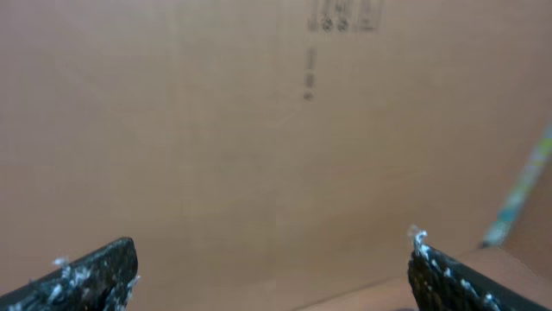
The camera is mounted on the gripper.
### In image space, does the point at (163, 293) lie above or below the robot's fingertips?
below

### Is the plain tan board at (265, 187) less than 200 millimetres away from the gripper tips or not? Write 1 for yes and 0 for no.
0

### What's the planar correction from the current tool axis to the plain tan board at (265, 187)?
22 millimetres to the left / 190 millimetres down

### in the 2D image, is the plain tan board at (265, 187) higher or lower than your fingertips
higher

